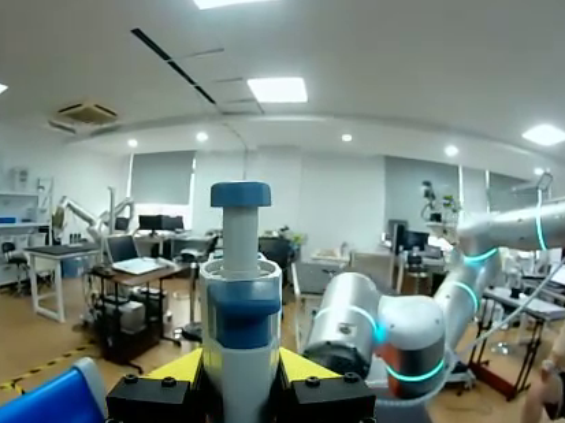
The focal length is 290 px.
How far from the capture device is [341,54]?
7.459ft

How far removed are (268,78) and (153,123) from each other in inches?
84.97

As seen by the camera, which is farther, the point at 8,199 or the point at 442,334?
the point at 8,199

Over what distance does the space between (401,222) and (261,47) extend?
13.440 feet

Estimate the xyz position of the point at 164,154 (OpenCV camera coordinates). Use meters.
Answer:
(-2.422, -1.255, 5.673)

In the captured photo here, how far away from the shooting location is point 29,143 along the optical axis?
10.838 ft

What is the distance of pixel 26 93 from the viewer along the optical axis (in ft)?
7.327

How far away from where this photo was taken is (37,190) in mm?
3496

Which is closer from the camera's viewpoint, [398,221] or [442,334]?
[442,334]

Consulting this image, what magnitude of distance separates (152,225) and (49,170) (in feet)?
8.011

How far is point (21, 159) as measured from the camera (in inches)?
124.61

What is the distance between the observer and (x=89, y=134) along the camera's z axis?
13.508ft

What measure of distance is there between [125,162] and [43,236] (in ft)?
9.129

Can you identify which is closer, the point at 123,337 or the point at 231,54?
the point at 123,337

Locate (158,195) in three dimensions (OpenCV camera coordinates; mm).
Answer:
(-2575, -381, 5673)

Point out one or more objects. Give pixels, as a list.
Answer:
- pipette [241, 352]

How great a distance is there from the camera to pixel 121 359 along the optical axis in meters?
1.801

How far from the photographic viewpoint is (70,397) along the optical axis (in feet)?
0.558
